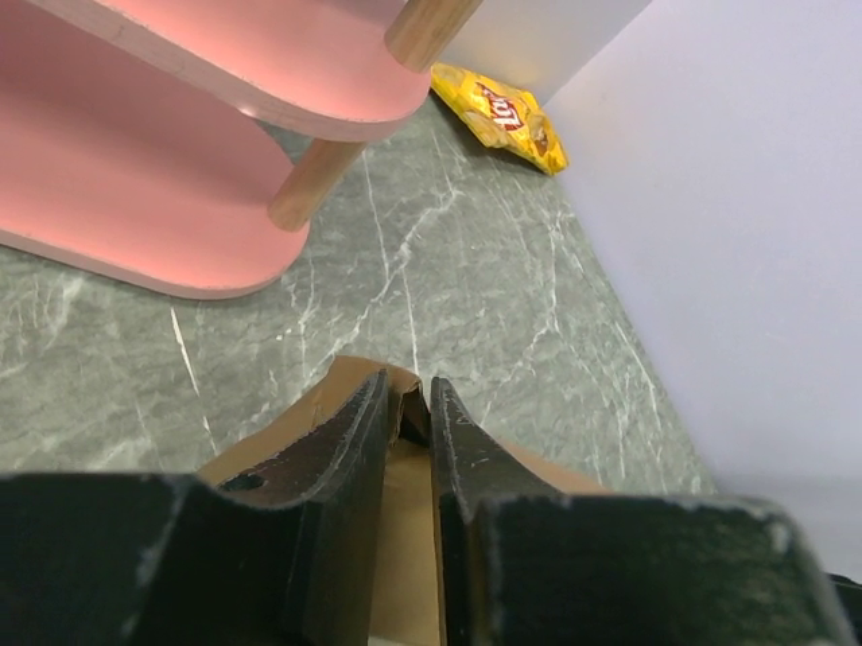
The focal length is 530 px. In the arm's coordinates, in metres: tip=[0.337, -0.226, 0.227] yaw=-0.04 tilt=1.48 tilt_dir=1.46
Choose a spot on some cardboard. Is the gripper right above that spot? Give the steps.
Cardboard: pixel (406, 615)
Where the gripper would land: (188, 525)
Offset right in the picture ≈ 0.037 m
Offset up in the picture ≈ -0.052 m
Picture right, in the arm's axes = (cos(yaw), sin(yaw)) = (cos(-0.04), sin(-0.04)) = (0.999, -0.040)
Picture up, in the arm's axes = (-sin(yaw), cos(yaw)) = (0.040, 0.999)
Move = offset right · picture right + offset up · picture up = 0.037 · (0.999, -0.040) + (-0.052) · (0.040, 0.999) = (0.035, -0.053) m
New position = tip + move = (0.337, -0.226) + (0.035, -0.053) = (0.372, -0.279) m
Length of the move = √(0.035² + (-0.053)²) = 0.064 m
Lined up (within 0.02 m)? 0.064 ≥ 0.02, so no
